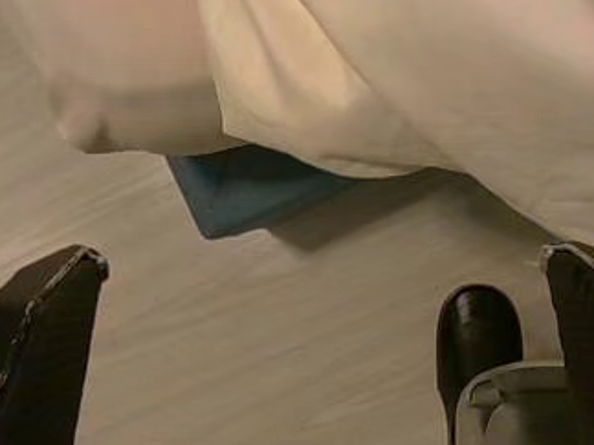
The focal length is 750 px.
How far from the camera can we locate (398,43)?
0.188 metres

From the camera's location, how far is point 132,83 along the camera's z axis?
0.342 m

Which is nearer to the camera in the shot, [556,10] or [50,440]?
[50,440]

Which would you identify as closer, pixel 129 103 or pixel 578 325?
pixel 578 325

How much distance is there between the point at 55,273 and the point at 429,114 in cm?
12.8

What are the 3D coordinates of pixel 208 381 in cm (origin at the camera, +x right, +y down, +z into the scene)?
(-8.6, 15.8, 73.6)

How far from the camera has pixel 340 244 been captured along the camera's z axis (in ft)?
2.306

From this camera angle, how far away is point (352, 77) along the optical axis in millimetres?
218

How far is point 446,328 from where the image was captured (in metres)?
0.664

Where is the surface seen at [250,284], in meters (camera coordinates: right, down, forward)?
(-0.044, 0.061, 0.723)

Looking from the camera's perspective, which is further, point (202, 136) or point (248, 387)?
point (248, 387)

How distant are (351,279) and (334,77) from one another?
0.491m

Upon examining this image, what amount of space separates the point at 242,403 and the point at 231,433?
32 mm

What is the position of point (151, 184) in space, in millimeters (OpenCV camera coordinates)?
(-145, -39, 744)

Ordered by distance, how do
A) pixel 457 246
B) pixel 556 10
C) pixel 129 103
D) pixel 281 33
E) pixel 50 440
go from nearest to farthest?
pixel 50 440 < pixel 556 10 < pixel 281 33 < pixel 129 103 < pixel 457 246

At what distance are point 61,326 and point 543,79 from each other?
0.121 meters

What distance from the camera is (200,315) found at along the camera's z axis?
73.4 centimetres

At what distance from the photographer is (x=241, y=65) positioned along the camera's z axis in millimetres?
256

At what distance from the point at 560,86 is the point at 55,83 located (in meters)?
0.259

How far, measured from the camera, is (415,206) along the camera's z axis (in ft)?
2.256

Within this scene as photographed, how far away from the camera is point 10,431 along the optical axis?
74 mm

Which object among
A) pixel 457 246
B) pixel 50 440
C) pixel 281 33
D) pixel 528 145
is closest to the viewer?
pixel 50 440
